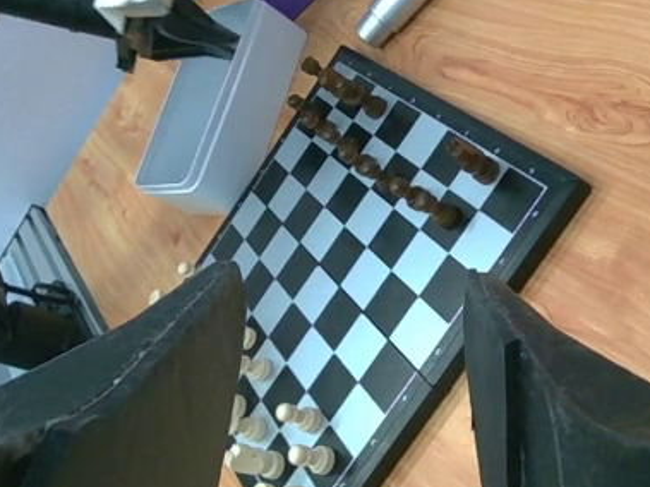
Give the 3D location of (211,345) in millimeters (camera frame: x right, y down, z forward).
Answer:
(-18, 16, 123)

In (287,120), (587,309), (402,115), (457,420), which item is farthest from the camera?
(287,120)

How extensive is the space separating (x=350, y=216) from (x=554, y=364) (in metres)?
0.428

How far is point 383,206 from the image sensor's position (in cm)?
49.4

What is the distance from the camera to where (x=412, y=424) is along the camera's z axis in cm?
42.3

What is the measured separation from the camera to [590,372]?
0.087m

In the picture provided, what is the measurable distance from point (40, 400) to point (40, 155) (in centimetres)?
98.5

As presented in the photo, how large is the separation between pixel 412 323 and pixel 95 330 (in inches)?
17.09

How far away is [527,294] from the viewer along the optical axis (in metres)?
0.409

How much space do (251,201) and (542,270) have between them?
28.0 cm

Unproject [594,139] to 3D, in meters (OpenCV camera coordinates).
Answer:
(0.156, -0.060, 0.412)

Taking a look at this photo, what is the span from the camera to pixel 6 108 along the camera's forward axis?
37.48 inches

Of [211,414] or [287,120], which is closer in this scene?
[211,414]

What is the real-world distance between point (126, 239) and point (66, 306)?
99 mm

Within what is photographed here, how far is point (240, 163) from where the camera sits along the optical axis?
0.637 meters

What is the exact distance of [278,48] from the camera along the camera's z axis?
65.7 cm

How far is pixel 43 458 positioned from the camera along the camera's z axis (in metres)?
0.065

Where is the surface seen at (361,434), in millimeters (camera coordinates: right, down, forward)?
(22, 111, 440)

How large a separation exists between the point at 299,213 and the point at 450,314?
17.7cm

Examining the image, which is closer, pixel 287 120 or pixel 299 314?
pixel 299 314

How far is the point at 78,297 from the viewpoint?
82.0cm

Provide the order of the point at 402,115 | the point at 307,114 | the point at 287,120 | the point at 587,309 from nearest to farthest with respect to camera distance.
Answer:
1. the point at 587,309
2. the point at 402,115
3. the point at 307,114
4. the point at 287,120

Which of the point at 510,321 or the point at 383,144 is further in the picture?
the point at 383,144
